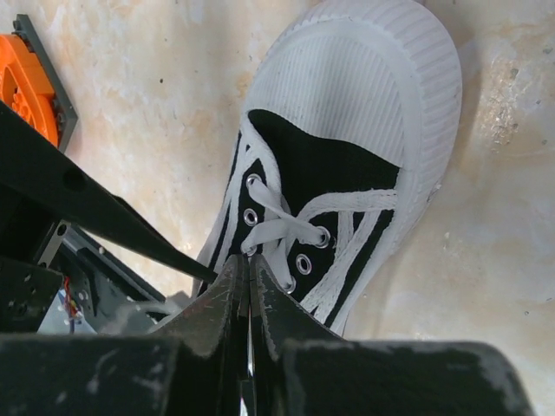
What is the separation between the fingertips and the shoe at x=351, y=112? approx 6.8 cm
